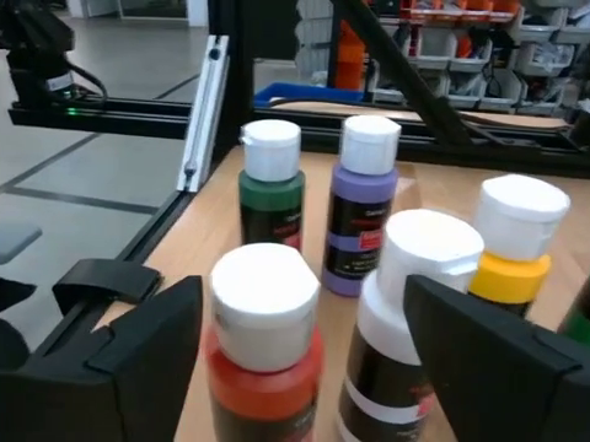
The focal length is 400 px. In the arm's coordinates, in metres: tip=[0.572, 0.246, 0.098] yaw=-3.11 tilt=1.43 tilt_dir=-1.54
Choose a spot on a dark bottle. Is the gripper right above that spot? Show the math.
Dark bottle: at (272, 203)
Spot straight below the gripper: (301, 291)
Offset right in the image ≈ -0.007 m
Offset up in the image ≈ 0.086 m
Image right, in the arm's axes = (cos(yaw), sin(yaw)) = (cos(-3.11), sin(-3.11)) = (-1.000, -0.032)
Image up, in the arm's axes = (-sin(yaw), cos(yaw)) = (0.032, -1.000)
Move = offset right × image right + offset up × image up = -0.007 × (-1.000, -0.032) + 0.086 × (0.032, -1.000) = (0.010, -0.086) m
Goal = tip + move = (0.572, 0.246) + (0.010, -0.086) = (0.582, 0.160) m
Distance to move = √(0.010² + (-0.086)²) = 0.087 m
Lined up (within 0.02 m)? 0.087 ≥ 0.02, so no
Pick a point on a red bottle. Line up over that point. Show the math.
Red bottle: at (262, 338)
Spot straight below the gripper: (301, 291)
Offset right in the image ≈ -0.011 m
Offset up in the image ≈ -0.018 m
Image right, in the arm's axes = (cos(yaw), sin(yaw)) = (cos(-3.11), sin(-3.11)) = (-1.000, -0.032)
Image up, in the arm's axes = (-sin(yaw), cos(yaw)) = (0.032, -1.000)
Move = offset right × image right + offset up × image up = -0.011 × (-1.000, -0.032) + (-0.018) × (0.032, -1.000) = (0.010, 0.018) m
Goal = tip + move = (0.572, 0.246) + (0.010, 0.018) = (0.582, 0.264) m
Distance to move = √(0.010² + 0.018²) = 0.021 m
Lined up already (within 0.02 m)? 0.021 ≥ 0.02, so no
